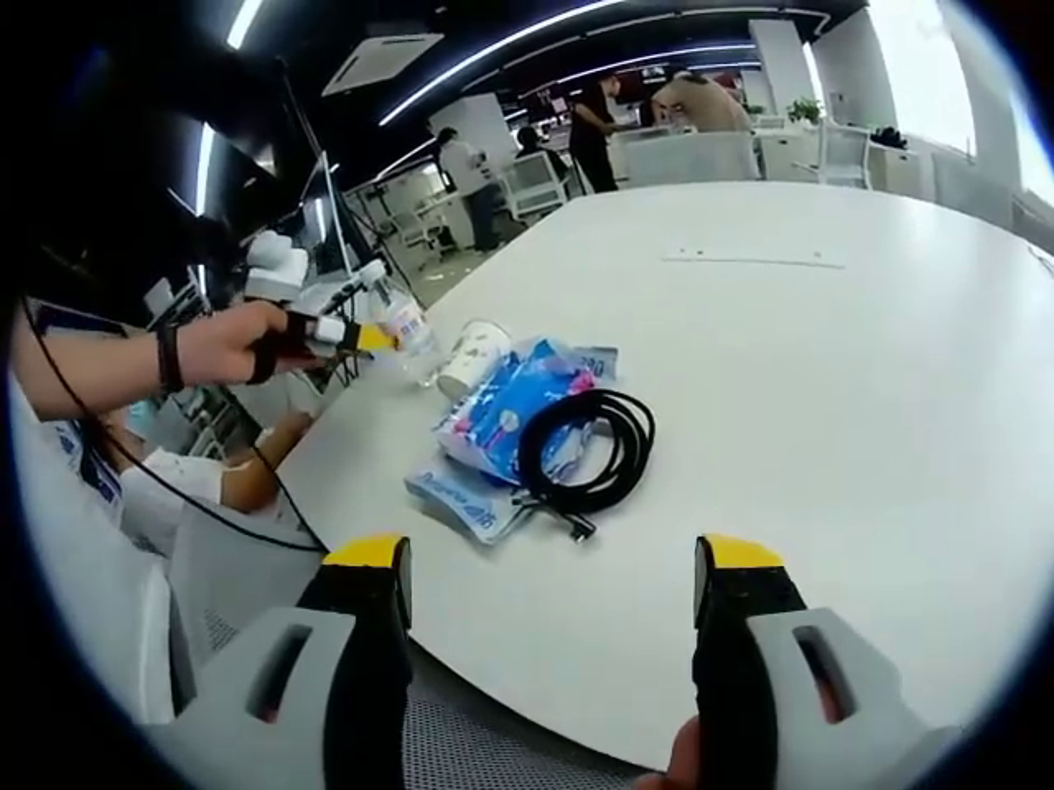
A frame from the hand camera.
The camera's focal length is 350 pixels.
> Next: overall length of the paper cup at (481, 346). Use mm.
roughly 96mm
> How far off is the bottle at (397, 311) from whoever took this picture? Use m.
roughly 0.39m
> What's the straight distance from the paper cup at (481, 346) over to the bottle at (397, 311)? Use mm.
roughly 119mm
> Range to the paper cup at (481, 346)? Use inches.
roughly 15in
